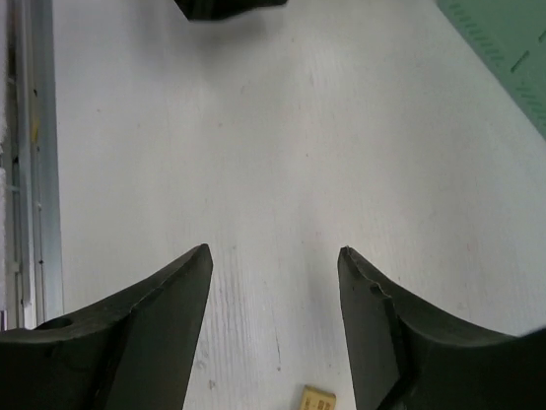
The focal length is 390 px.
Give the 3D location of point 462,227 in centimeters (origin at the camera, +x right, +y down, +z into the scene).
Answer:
(13.3, 1.6, 26.3)

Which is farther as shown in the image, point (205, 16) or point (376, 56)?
point (376, 56)

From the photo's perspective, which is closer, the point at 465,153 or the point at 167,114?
the point at 465,153

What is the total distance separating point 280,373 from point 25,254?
0.725 feet

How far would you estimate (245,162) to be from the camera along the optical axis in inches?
11.54

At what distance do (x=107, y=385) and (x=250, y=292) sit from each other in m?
0.208

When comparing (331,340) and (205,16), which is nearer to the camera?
(205,16)

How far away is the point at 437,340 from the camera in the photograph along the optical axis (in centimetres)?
6.1

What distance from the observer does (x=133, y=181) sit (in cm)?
30.2

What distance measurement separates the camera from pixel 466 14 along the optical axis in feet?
0.932

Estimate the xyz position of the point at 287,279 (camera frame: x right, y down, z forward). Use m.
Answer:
(0.010, 0.053, 0.272)

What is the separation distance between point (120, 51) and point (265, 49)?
12.1cm

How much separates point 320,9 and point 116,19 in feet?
0.563

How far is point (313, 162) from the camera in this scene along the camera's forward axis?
0.286 meters

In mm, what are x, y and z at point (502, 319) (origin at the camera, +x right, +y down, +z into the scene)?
(154, 77, 249)

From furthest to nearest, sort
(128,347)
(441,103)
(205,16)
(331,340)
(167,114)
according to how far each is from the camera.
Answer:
(167,114) > (441,103) > (331,340) > (205,16) > (128,347)

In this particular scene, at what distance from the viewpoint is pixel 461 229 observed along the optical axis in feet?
0.864

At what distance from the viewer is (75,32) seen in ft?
1.101

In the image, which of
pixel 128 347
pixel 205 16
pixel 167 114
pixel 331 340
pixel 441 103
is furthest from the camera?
pixel 167 114

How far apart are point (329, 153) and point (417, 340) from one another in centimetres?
23.2

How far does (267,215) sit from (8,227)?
205 mm

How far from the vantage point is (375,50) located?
297mm

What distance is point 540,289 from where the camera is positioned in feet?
0.817
